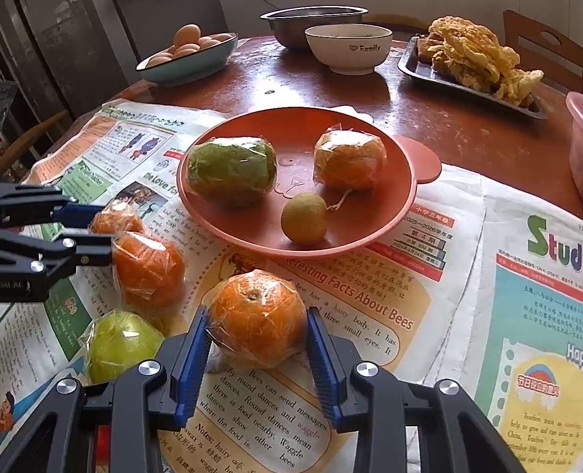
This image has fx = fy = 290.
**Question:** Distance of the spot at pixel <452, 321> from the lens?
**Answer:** 12.0 cm

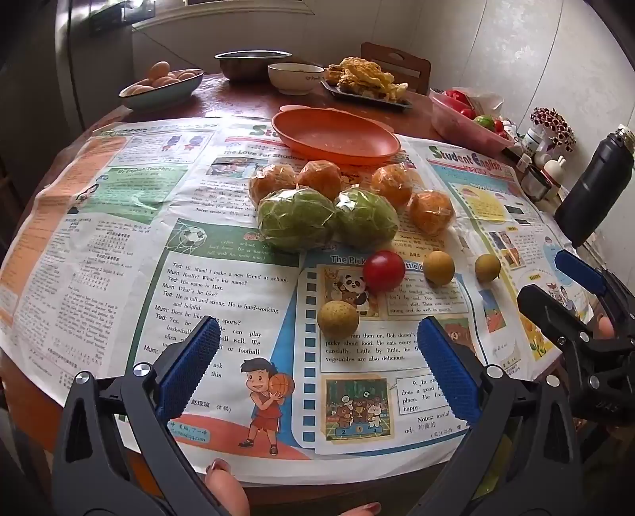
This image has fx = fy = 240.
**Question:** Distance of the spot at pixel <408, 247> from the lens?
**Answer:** 20.0 cm

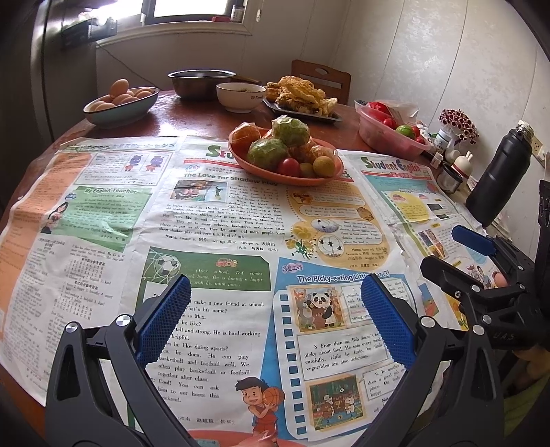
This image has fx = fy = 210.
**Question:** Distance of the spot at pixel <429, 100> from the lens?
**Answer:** 68.8 cm

